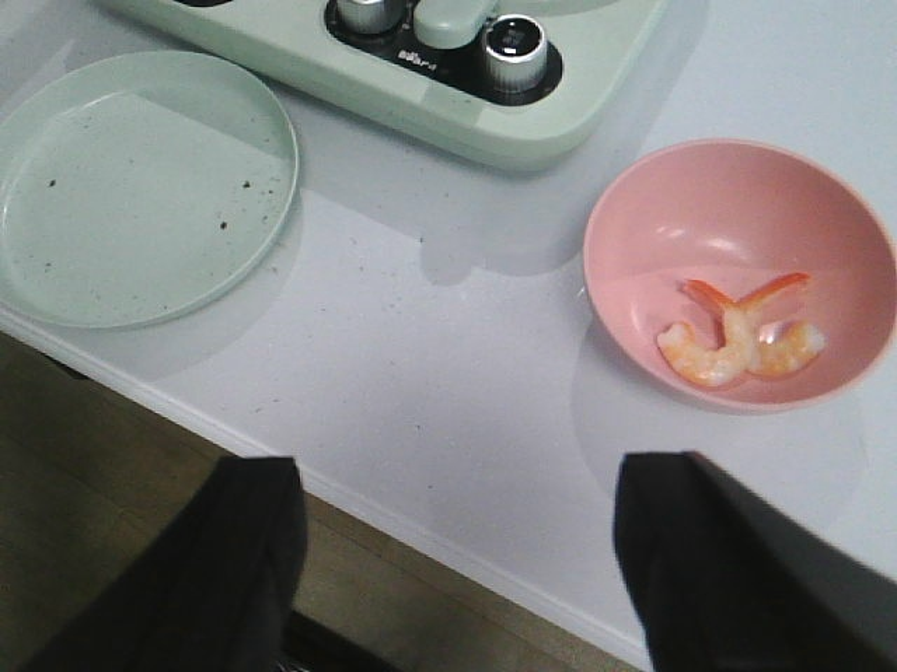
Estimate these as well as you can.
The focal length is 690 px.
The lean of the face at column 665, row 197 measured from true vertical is 27°.
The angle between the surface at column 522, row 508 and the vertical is 90°.
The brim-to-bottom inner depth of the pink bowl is 51 mm.
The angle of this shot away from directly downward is 23°.
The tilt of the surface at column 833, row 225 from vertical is 23°.
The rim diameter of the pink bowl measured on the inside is 126 mm.
